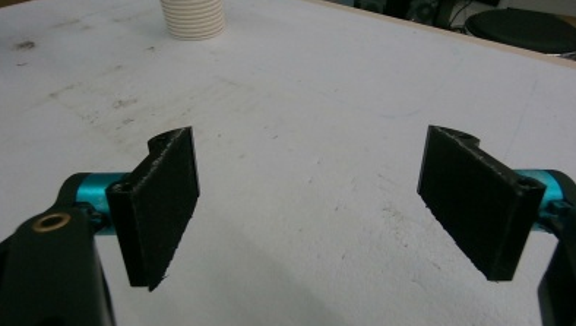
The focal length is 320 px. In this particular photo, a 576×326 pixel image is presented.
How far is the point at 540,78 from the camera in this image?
31.4 centimetres

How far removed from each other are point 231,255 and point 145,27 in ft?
1.211

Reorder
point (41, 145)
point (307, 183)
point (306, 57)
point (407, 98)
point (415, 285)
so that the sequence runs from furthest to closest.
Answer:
point (306, 57) > point (407, 98) > point (41, 145) > point (307, 183) > point (415, 285)

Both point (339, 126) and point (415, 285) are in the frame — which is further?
point (339, 126)

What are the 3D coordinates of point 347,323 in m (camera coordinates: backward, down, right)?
(-0.150, 0.076, 0.028)

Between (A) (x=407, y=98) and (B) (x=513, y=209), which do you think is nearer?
(B) (x=513, y=209)

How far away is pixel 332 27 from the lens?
0.408 meters

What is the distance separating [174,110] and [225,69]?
3.21 inches

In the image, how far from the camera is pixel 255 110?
276 millimetres

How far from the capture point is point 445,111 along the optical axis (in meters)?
0.274

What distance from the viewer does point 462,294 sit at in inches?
6.32

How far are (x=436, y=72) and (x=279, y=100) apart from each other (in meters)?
0.166

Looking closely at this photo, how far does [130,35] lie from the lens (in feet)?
1.299

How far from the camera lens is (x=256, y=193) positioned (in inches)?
8.19

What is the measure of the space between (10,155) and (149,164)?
23.1 cm

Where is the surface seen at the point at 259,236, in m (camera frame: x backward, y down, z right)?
(-0.185, 0.043, -0.017)

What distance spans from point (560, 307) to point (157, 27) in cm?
46.9

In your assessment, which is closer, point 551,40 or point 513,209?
point 513,209

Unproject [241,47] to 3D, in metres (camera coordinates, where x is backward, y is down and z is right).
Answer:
(-0.368, -0.134, -0.053)

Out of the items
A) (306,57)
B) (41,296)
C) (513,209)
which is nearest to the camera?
(41,296)

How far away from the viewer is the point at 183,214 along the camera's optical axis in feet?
0.327

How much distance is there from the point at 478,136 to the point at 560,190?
193 mm

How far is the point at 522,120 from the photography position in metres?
0.264
